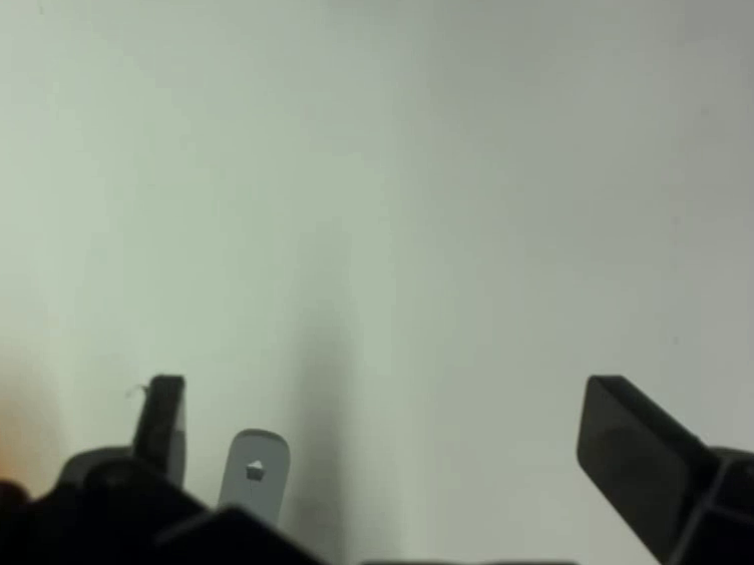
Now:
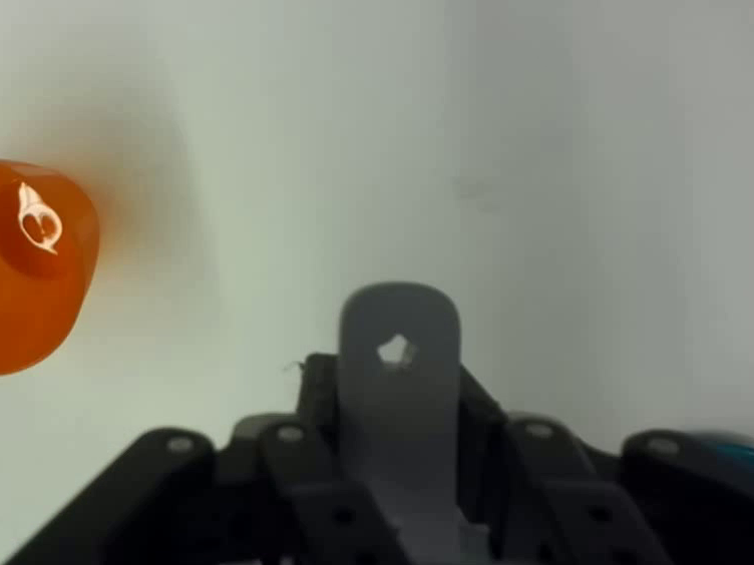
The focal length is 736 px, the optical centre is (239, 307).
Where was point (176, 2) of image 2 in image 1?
[62, 320]
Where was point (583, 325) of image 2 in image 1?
out of view
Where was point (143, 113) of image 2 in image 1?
[23, 404]
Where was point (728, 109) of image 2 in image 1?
[513, 466]
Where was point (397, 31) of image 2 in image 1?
[248, 369]
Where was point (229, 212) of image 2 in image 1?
hidden
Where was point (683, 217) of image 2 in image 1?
[475, 547]
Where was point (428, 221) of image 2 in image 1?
hidden
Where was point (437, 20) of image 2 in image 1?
[282, 365]
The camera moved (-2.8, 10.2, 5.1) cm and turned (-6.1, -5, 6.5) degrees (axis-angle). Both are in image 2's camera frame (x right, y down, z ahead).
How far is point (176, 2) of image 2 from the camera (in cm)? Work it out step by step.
Same point in image 1: (62, 320)
Lens distortion: small
With the camera's turn undone = (62, 320) rotated by (6.1, 5, -6.5) degrees = (126, 258)
Disparity in y = 258 - 2 = 256 px
Pixels from centre = 258 - 307 = -49 px
Depth = (focal length × move down - pixels from centre × move ahead) / disparity = (736 × 10.2 - (-49) × 5.1) / 256 = (7507.2 - (-249.9)) / 256 = 7757.1 / 256 = 30.3 cm
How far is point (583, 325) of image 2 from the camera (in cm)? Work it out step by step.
Same point in image 1: out of view, so can't triangulate
Estimated depth ≈ 32.4 cm
